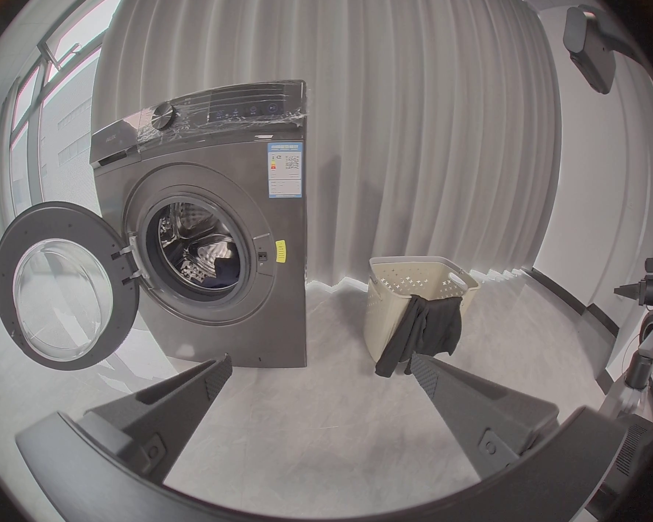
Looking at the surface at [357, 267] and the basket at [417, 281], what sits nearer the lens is the basket at [417, 281].
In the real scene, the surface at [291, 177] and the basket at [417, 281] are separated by 0.697 m, point to point.
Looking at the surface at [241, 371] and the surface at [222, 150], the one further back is the surface at [241, 371].
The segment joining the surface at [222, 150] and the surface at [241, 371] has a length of 0.717 m.
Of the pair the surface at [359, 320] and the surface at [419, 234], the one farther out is the surface at [419, 234].
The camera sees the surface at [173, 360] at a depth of 0.591 m.
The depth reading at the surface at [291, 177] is 0.360 m.
